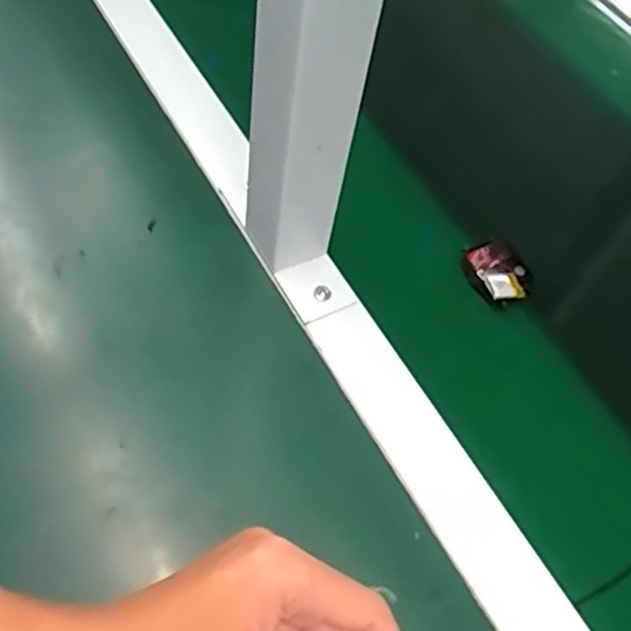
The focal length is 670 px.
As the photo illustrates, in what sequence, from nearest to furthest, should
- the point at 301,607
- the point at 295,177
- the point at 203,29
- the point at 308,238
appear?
the point at 301,607
the point at 295,177
the point at 308,238
the point at 203,29

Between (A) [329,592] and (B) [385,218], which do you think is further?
(B) [385,218]

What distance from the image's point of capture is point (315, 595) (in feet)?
0.861

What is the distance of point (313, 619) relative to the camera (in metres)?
0.264

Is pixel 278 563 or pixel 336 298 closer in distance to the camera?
pixel 278 563

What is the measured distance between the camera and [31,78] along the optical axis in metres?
0.579

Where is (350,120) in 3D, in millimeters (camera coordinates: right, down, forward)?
(17, -97, 335)

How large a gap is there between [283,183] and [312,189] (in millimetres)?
21

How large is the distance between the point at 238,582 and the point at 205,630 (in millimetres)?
20

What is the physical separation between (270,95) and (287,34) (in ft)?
0.128

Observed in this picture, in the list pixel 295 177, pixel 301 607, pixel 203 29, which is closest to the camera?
pixel 301 607

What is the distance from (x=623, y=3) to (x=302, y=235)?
442 mm

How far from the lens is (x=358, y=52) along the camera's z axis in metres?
0.300

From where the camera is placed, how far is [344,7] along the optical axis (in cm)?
27.3

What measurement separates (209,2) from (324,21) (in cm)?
36.5

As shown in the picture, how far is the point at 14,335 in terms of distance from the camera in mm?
728

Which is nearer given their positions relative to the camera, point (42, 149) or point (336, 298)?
point (336, 298)

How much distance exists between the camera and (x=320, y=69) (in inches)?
11.63

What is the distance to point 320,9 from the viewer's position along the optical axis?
0.269 metres

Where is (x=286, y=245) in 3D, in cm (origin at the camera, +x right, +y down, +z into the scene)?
(-1.7, -4.1, 39.7)

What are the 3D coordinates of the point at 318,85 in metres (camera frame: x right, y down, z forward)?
(0.001, -0.104, 0.302)

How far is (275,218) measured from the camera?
0.373 meters
